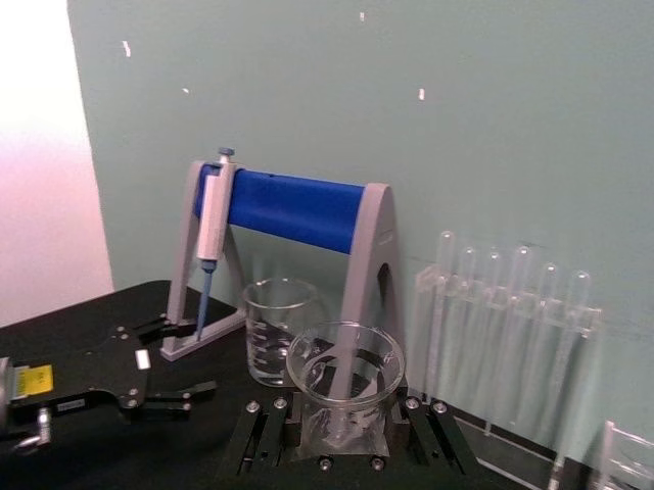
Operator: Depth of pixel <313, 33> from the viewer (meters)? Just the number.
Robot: 0.482
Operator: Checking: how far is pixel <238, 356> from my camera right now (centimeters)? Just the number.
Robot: 57.3
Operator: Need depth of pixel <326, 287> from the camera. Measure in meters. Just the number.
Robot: 0.577
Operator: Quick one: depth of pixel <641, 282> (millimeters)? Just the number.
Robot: 342
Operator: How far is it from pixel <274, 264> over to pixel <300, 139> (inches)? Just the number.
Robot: 8.1
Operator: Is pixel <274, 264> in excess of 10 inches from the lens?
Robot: yes
